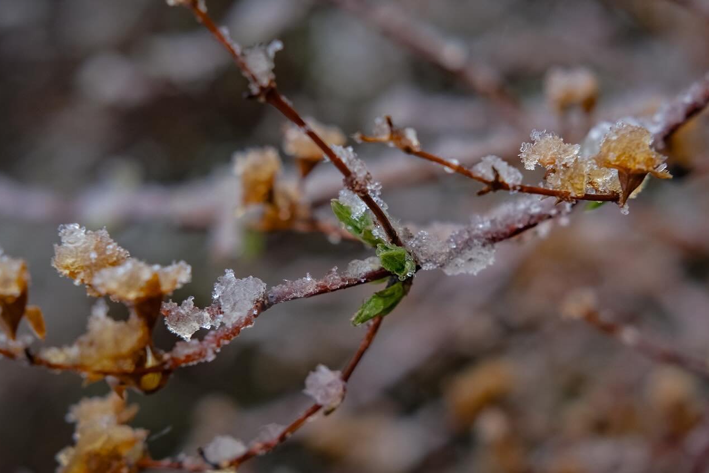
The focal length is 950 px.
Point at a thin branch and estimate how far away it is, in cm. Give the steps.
Pixel: (490, 182)
Edges: (358, 136), (617, 198)
Size in pixels = √((617 − 358)² + (198 − 136)²) = 266 px
Actual size ≈ 2.2 cm
Depth = focal length × actual size / size in pixels = 950 × 2.2 / 266 = 7.9 cm
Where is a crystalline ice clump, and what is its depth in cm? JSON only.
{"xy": [237, 295], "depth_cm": 8.1}
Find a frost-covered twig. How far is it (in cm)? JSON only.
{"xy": [272, 94], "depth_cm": 7.9}
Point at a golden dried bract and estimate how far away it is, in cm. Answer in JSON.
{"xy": [105, 344], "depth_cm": 7.9}
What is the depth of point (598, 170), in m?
0.079
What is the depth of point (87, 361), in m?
0.078
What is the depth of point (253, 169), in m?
0.105
